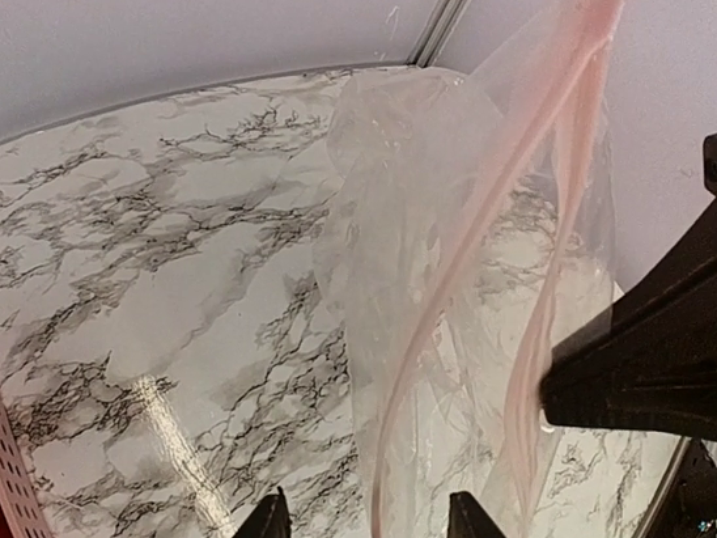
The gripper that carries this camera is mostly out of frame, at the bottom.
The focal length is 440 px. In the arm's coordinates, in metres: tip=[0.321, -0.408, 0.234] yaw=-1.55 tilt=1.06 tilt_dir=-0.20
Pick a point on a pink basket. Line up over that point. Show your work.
Pink basket: at (34, 529)
Where the gripper would land: (255, 530)
Error right in the image ≈ -0.142 m
Error up in the image ≈ -0.024 m
Image right, in the arm's axes = (cos(yaw), sin(yaw)) = (cos(-1.55), sin(-1.55)) = (0.021, -1.000)
Image up, in the arm's axes = (-sin(yaw), cos(yaw)) = (1.000, 0.021)
Move = error right × image right + error up × image up = -0.142 × (0.021, -1.000) + (-0.024) × (1.000, 0.021) = (-0.027, 0.141) m
Goal = tip + move = (0.321, -0.408) + (-0.027, 0.141) = (0.294, -0.267) m
Length of the move = √((-0.027)² + 0.141²) = 0.144 m
Lined up before moving (within 0.02 m)? 0.144 ≥ 0.02, so no
